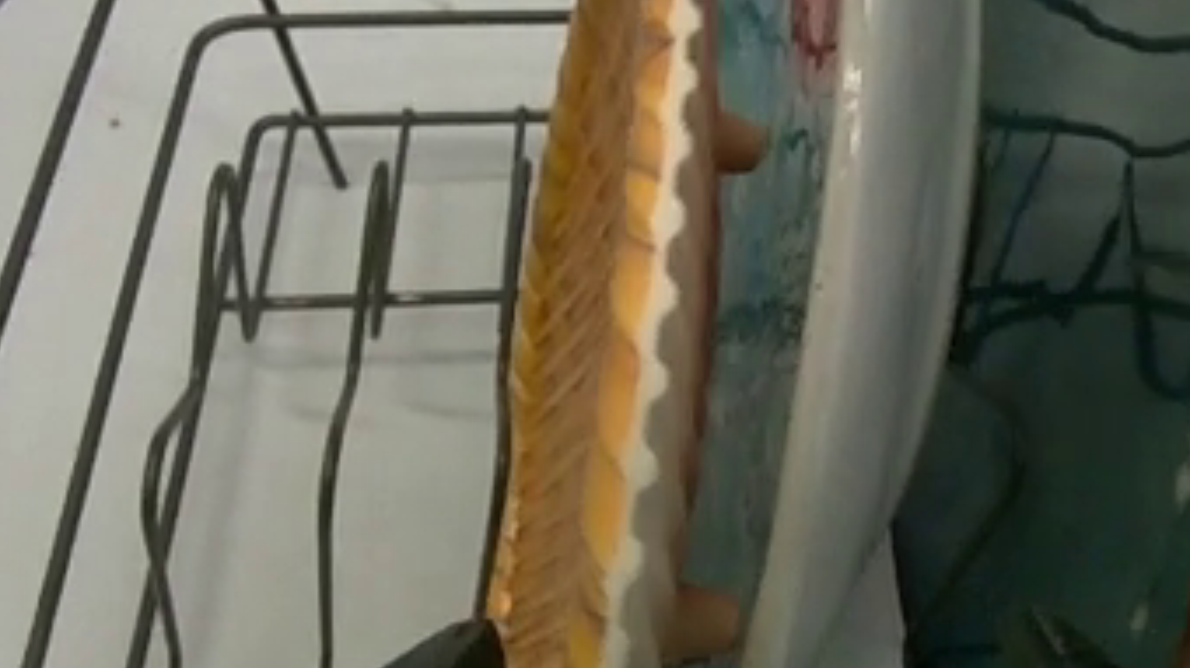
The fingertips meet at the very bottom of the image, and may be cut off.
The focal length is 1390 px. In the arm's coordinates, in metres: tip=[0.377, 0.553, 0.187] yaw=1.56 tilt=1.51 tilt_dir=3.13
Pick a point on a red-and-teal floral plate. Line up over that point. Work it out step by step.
Red-and-teal floral plate: at (796, 148)
Where the gripper would land: (752, 650)
Offset right in the picture: about 0.006 m
Offset up in the picture: about 0.032 m
Picture right, in the arm's axes = (cos(yaw), sin(yaw)) = (cos(1.56), sin(1.56)) = (0.011, 1.000)
Picture up, in the arm's axes = (-sin(yaw), cos(yaw)) = (-1.000, 0.011)
Move = offset right * picture right + offset up * picture up = 0.006 * (0.011, 1.000) + 0.032 * (-1.000, 0.011) = (-0.032, 0.006) m
Target = tip + move = (0.377, 0.553) + (-0.032, 0.006) = (0.345, 0.559) m
Length of the move = sqrt((-0.032)^2 + 0.006^2) = 0.033 m
Already lined up (within 0.02 m)? 0.033 >= 0.02, so no
